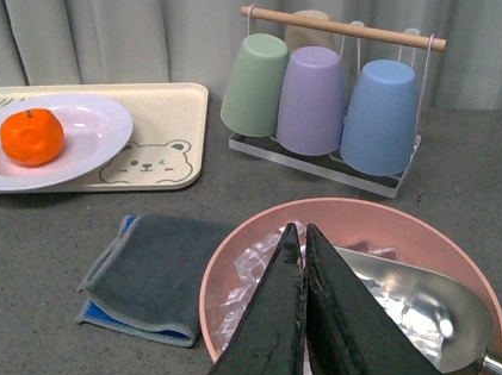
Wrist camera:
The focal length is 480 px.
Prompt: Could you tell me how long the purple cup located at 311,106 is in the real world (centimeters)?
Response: 12.3cm

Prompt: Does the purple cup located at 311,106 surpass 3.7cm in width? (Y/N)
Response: Y

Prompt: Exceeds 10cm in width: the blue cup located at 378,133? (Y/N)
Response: N

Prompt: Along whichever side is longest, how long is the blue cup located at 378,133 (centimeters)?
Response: 12.4cm

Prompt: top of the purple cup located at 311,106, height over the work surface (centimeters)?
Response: 16.5cm

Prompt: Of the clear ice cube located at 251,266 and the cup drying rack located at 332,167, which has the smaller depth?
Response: the clear ice cube

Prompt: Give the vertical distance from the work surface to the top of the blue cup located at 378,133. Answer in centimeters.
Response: 16.3cm

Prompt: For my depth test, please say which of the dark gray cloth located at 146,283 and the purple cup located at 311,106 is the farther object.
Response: the purple cup

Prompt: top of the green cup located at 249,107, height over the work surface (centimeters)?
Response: 16.4cm

